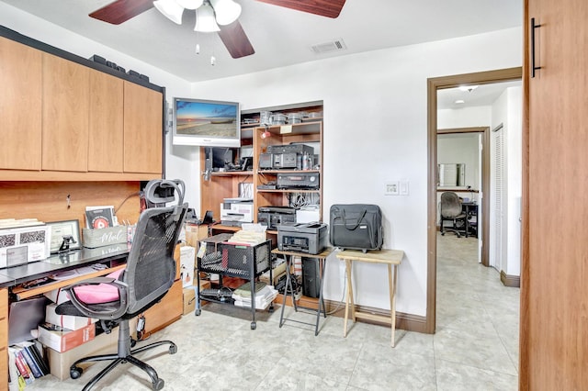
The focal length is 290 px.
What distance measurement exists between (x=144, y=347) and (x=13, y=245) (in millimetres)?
1068

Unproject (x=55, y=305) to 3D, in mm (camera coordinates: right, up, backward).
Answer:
(-1655, -762, -2029)

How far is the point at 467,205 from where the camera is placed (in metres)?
7.28

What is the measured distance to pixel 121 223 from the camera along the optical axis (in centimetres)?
282

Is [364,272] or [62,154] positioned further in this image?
[364,272]

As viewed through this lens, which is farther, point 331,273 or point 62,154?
point 331,273

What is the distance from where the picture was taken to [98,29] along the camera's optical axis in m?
2.42

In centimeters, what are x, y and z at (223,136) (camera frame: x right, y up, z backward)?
(-78, 66, -325)

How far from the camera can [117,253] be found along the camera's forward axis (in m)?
2.20

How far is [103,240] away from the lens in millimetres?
2418

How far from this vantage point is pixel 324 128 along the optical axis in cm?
296

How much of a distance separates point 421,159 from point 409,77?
748mm

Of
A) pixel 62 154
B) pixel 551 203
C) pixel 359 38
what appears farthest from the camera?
pixel 359 38

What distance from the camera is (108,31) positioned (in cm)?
245

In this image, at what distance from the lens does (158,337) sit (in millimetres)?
2482

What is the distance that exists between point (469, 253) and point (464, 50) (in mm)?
4154

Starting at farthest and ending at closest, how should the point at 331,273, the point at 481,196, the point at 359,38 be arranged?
the point at 481,196
the point at 331,273
the point at 359,38

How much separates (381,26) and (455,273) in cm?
357

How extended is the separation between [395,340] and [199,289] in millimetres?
1978

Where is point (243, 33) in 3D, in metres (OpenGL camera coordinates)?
(-0.34, 1.09, -1.96)

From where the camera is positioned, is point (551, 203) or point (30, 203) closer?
point (551, 203)

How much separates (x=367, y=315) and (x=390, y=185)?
1180 mm

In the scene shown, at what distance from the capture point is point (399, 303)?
2.69 metres
